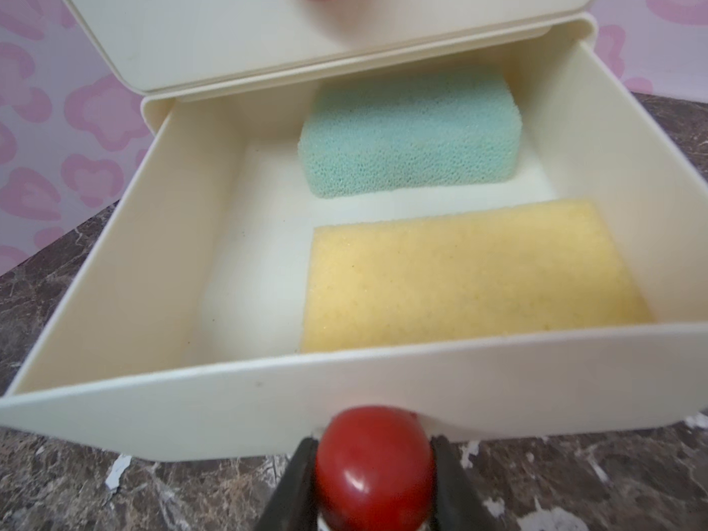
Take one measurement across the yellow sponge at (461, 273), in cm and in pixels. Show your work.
Real span ≈ 12.3 cm
Opposite edges: (308, 287), (621, 260)
Span in pixels = sqrt((621 - 308)^2 + (287 - 260)^2) = 314 px
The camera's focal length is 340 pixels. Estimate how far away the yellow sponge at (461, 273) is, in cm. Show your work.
Depth = focal length * real span / span in pixels = 340 * 12.3 / 314 = 13.3 cm
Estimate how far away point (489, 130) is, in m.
0.16
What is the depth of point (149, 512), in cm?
18.4
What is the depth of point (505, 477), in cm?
16.7
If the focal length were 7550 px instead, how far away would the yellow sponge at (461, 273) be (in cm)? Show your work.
Depth = focal length * real span / span in pixels = 7550 * 12.3 / 314 = 295.7 cm
